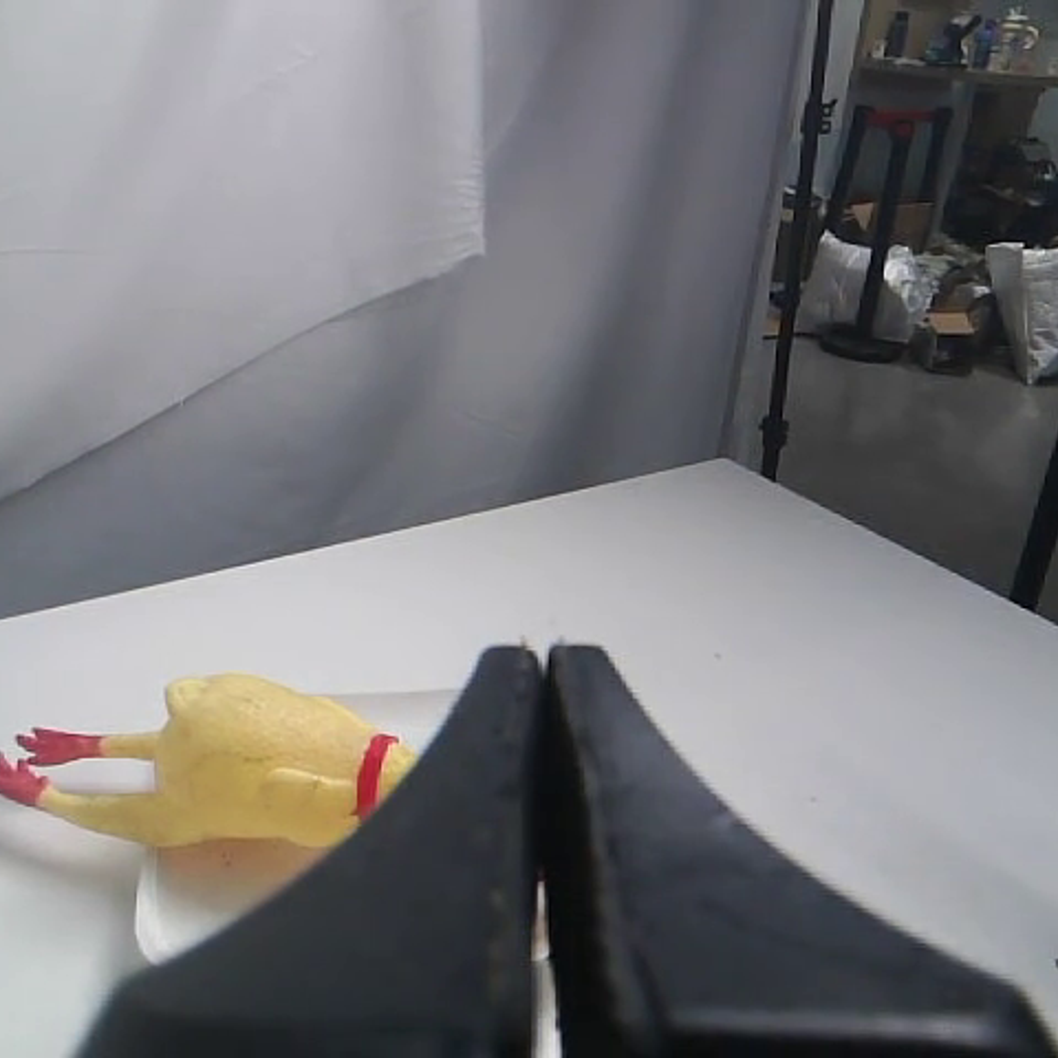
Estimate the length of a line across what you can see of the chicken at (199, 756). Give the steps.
Physical size ~ 8.1 cm
Edges: (198, 841), (200, 680)
Size in pixels = sqrt((200 - 198)**2 + (841 - 680)**2) = 161 px
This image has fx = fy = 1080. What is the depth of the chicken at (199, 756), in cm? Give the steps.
Depth = focal length * physical size / size in pixels = 1080 * 8.1 / 161 = 54.3 cm
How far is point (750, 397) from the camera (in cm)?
154.7
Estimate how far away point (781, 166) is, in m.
1.398
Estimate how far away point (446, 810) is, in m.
0.081
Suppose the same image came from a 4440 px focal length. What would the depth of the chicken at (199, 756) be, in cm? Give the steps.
Depth = focal length * physical size / size in pixels = 4440 * 8.1 / 161 = 223.4 cm
